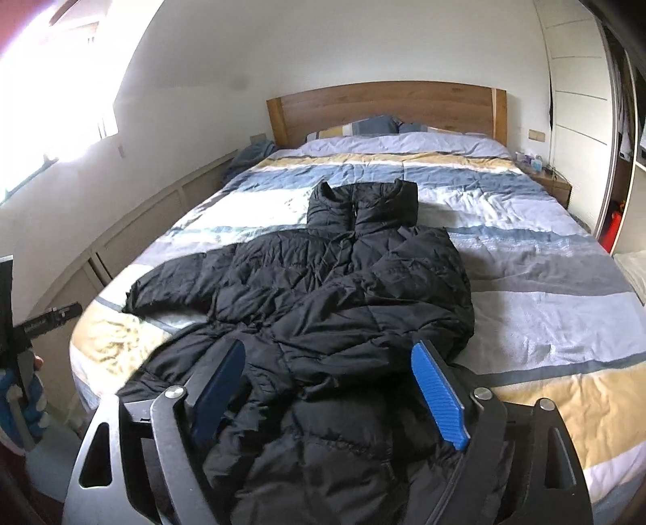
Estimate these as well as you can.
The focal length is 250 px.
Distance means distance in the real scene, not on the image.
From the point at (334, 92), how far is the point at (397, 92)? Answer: 46.5cm
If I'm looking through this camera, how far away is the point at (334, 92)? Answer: 150.3cm
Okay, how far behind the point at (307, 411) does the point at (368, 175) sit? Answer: 78.5cm
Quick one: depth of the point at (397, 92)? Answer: 139.3cm
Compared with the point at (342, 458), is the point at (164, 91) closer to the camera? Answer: No
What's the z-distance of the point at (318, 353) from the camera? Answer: 29.3cm
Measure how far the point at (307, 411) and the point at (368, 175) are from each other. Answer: 100.8cm
